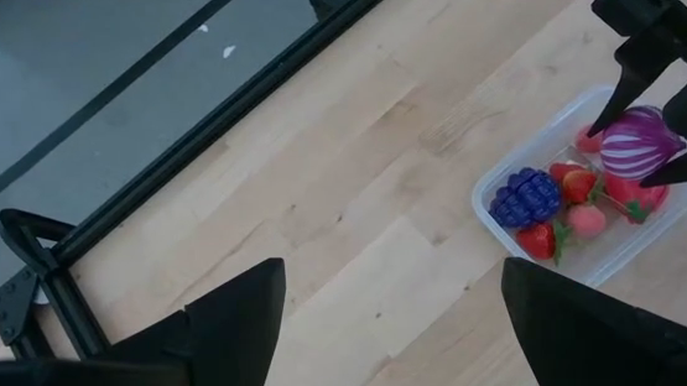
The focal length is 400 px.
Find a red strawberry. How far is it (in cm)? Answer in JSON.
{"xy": [578, 181], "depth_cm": 33.6}
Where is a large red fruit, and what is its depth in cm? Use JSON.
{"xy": [636, 199], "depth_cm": 32.3}
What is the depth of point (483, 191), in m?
0.369
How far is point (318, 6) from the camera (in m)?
0.867
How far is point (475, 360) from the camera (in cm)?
34.9
